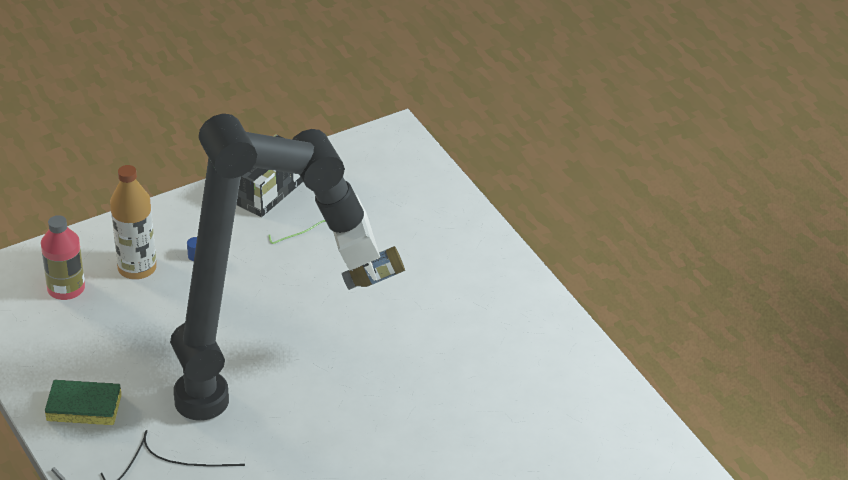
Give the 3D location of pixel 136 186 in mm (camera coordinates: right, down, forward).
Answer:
(-472, -88, 4072)

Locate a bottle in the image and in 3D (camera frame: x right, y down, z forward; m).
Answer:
(380, 267), at (-0.068, 0.043, 3.899)

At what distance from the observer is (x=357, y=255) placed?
150.49 inches

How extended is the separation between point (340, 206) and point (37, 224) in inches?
76.27

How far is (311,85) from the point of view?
5.954 meters

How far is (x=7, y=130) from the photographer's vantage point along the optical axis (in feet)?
19.120

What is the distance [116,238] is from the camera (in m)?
4.130

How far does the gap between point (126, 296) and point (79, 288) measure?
79 millimetres

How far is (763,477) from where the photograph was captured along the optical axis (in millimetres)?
4995

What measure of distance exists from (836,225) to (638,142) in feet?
1.699

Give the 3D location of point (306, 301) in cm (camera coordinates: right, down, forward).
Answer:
(-19.6, 10.3, 413.3)

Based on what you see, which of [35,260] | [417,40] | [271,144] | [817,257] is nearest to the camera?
[271,144]

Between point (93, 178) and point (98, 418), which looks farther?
point (93, 178)

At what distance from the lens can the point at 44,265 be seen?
13.476 feet

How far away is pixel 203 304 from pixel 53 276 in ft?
1.378

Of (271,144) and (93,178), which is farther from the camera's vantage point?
(93,178)

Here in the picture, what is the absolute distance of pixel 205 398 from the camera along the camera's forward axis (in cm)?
391.5

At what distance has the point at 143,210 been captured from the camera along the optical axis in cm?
408.6
